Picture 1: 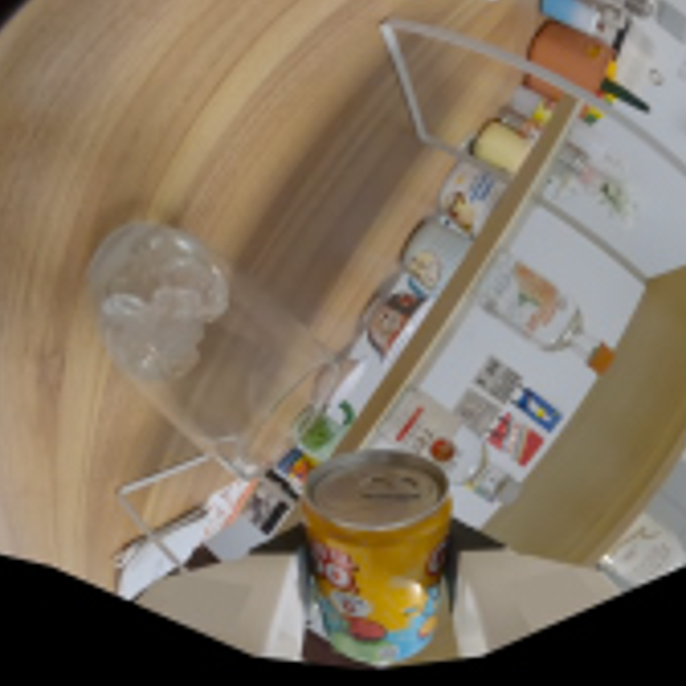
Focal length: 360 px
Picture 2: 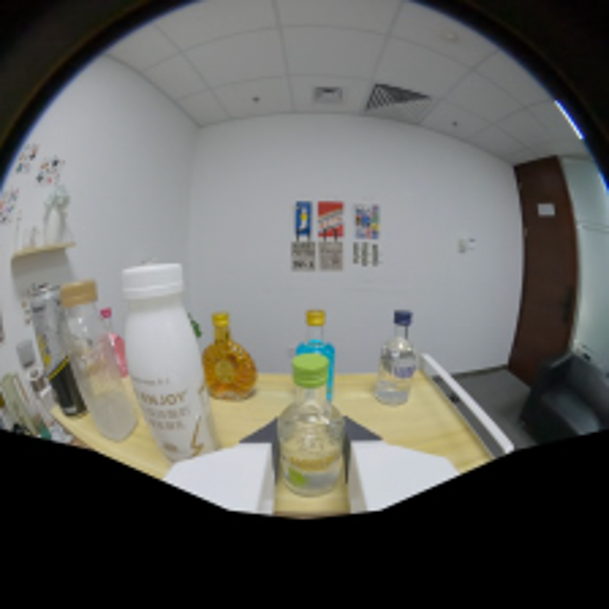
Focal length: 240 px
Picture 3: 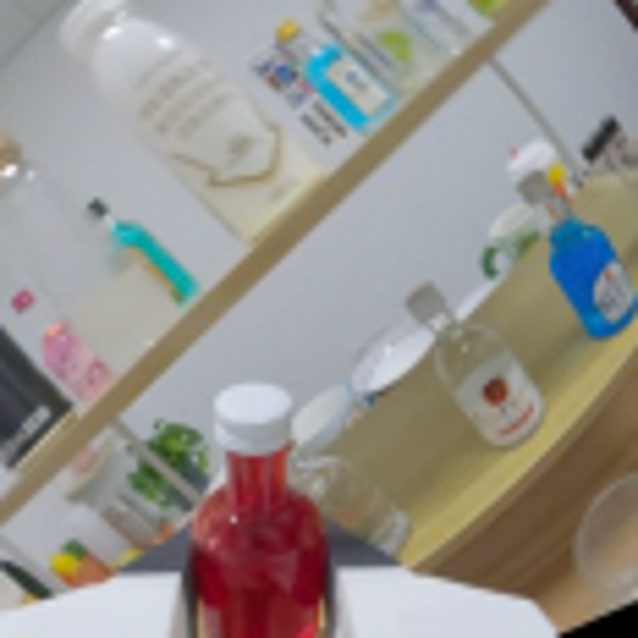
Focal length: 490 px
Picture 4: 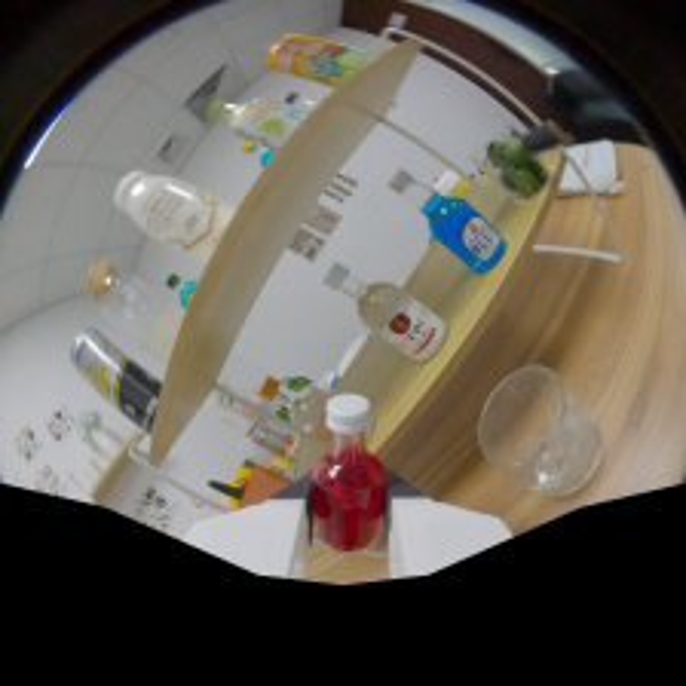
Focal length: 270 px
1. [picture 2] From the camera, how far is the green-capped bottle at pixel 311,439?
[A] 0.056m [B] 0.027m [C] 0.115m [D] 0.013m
[C] 0.115m
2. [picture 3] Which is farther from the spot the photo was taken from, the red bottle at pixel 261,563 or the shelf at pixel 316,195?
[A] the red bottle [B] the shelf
[B] the shelf
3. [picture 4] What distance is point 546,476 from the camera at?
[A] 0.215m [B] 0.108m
[B] 0.108m
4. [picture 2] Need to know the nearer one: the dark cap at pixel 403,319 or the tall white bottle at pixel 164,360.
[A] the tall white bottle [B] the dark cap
[A] the tall white bottle
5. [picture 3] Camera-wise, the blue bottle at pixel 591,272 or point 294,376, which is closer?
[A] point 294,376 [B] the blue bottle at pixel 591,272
[B] the blue bottle at pixel 591,272
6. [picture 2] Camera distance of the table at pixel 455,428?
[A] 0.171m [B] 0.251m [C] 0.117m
[A] 0.171m
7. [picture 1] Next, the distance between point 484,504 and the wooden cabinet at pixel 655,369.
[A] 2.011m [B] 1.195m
[A] 2.011m
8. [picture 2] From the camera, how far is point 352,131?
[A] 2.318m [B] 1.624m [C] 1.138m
[B] 1.624m
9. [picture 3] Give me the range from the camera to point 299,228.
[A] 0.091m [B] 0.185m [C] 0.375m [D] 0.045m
[B] 0.185m
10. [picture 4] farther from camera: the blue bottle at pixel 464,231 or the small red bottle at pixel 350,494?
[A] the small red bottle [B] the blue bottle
[B] the blue bottle
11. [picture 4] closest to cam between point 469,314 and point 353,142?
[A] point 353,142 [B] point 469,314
[B] point 469,314
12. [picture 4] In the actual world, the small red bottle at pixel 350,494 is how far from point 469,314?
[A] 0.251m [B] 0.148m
[B] 0.148m
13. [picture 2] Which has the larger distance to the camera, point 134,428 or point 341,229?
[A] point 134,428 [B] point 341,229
[B] point 341,229
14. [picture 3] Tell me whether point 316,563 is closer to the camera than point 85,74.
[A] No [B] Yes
[B] Yes
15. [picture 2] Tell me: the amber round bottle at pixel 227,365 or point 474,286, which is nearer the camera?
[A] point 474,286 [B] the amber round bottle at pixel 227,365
[B] the amber round bottle at pixel 227,365
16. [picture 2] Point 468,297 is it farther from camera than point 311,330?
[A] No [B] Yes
[B] Yes
